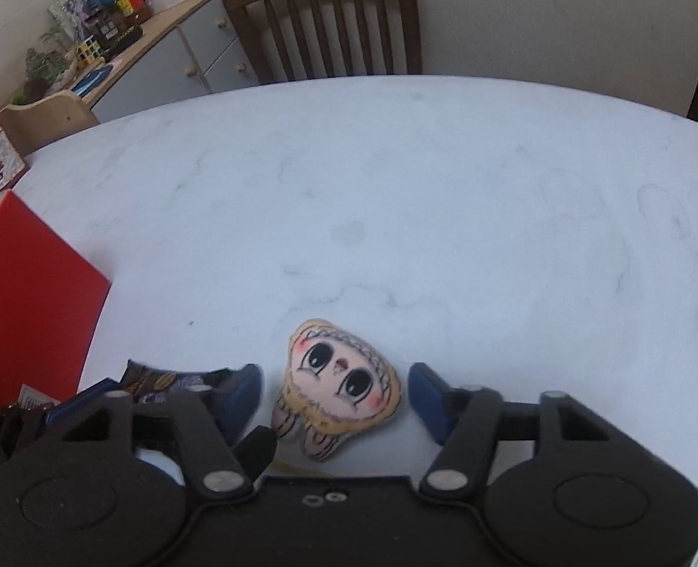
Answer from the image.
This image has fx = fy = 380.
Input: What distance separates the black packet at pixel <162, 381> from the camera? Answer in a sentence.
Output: The black packet at pixel <162, 381> is at a depth of 165mm.
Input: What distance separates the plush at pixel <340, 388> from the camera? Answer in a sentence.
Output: The plush at pixel <340, 388> is at a depth of 129mm.
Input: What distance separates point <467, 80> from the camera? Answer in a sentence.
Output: Point <467, 80> is at a depth of 277mm.
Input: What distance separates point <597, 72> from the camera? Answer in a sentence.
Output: Point <597, 72> is at a depth of 740mm.
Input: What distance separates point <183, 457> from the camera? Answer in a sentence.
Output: Point <183, 457> is at a depth of 61mm.
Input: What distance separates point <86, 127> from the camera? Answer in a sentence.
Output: Point <86, 127> is at a depth of 436mm.
